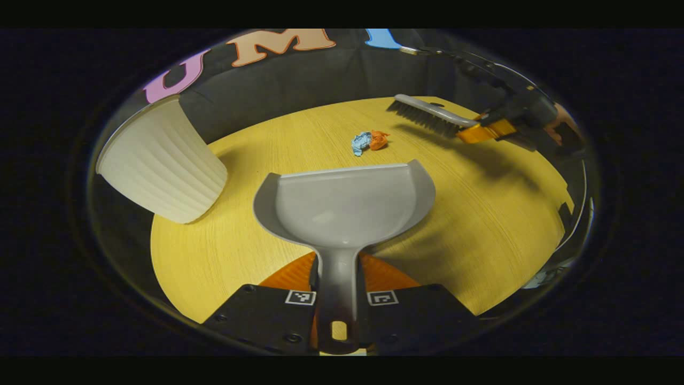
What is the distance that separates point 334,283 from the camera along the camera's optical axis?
0.106 m

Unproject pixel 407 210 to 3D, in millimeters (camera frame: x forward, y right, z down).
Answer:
(175, 72, 20)

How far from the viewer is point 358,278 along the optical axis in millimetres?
94

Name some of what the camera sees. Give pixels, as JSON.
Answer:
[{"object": "yellow wooden table", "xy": [480, 225]}]

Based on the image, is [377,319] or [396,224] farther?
[396,224]

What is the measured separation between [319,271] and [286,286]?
0.097ft

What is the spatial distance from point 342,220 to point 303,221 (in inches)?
1.74

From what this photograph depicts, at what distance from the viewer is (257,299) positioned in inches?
2.42

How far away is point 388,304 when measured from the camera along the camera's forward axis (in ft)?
0.203

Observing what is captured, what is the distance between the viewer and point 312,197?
0.205 meters

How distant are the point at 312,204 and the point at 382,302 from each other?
0.498ft

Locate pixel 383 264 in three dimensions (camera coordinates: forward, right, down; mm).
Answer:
(112, 31, 59)

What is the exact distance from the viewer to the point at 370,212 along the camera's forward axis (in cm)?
18.2

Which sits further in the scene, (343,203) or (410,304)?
(343,203)

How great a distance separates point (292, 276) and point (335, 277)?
0.104ft

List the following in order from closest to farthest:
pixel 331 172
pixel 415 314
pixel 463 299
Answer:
pixel 415 314 < pixel 463 299 < pixel 331 172

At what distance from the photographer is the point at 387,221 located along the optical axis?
171 millimetres

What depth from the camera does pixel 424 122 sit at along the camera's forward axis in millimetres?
242
